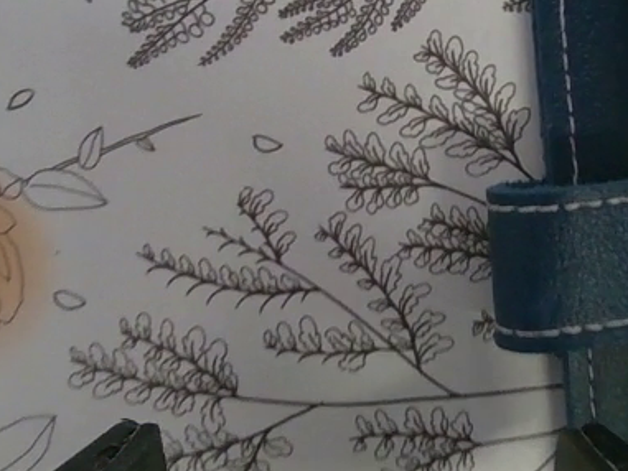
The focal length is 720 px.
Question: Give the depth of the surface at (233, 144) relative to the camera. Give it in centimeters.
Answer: 10.4 centimeters

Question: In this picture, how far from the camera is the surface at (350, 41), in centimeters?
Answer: 10.1 centimeters

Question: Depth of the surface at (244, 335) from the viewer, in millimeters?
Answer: 108 millimeters

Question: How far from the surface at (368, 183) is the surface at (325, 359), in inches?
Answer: 1.1 inches

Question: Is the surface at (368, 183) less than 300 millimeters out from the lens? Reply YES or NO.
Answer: YES

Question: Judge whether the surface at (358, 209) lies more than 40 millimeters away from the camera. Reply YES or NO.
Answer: YES

